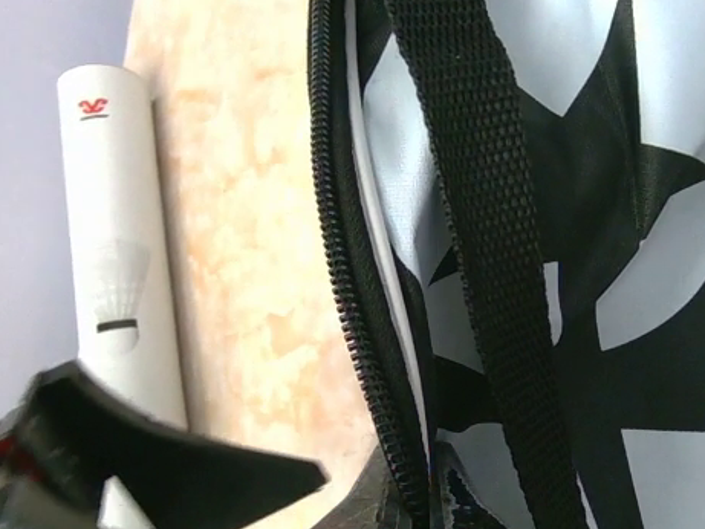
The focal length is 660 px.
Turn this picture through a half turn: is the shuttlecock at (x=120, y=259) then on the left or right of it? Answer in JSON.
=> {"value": "right"}
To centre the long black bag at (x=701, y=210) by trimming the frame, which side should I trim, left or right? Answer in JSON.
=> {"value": "left"}
